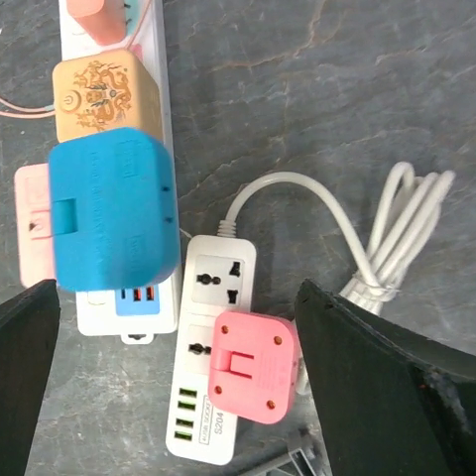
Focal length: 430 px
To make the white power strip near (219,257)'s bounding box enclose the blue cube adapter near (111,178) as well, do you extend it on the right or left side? Left.
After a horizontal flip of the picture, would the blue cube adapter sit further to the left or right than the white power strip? Right.
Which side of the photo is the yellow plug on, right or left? Left.
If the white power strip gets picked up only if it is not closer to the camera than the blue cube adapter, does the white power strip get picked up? Yes.
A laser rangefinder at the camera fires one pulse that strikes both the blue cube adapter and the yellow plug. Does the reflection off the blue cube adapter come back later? No.
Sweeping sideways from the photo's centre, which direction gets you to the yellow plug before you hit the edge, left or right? Left.
